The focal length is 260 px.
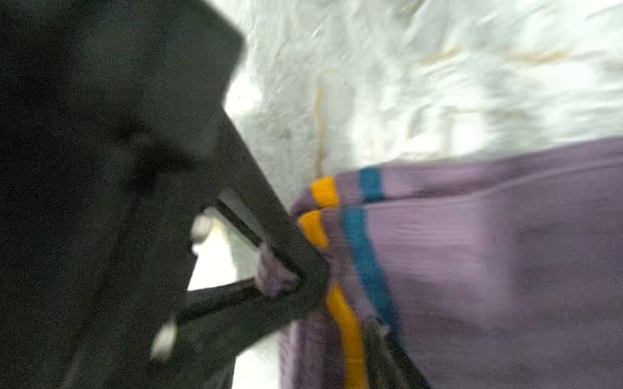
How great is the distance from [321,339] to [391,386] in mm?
42

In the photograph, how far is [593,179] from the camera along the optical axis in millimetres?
87

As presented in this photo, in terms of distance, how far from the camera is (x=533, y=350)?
0.093m

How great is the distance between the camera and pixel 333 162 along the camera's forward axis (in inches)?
4.38

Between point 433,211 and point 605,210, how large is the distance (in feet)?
0.167

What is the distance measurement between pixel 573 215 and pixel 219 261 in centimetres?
14.0

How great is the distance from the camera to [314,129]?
11.2cm

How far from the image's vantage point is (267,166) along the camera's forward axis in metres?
0.118

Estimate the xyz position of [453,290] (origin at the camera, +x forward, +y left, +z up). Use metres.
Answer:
(0.096, -0.052, -0.033)

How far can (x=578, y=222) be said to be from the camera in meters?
0.089

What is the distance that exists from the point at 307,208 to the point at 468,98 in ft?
0.242

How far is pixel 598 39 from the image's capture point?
89 mm

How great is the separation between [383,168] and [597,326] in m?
0.083

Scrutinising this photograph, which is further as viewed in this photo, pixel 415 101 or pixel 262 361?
pixel 262 361

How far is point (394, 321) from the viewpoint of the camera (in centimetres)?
10.3

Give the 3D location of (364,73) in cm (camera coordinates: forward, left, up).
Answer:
(10.7, -2.2, 4.7)

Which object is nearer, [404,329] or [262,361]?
[404,329]

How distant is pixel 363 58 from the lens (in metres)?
0.106

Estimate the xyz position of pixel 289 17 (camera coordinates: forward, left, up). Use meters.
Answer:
(0.113, 0.010, 0.074)

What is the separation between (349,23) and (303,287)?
10.2 cm
